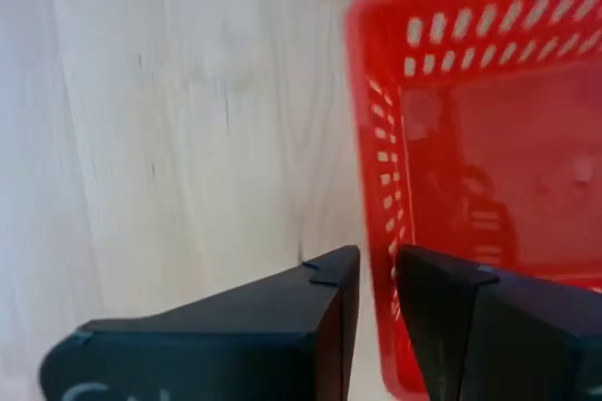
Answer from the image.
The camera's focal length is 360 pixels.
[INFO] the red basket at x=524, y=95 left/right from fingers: right 0.066 m
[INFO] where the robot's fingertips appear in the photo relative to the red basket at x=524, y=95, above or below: below
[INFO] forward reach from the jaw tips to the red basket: 0.059 m
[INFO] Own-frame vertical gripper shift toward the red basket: up
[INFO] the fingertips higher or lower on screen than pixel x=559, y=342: higher
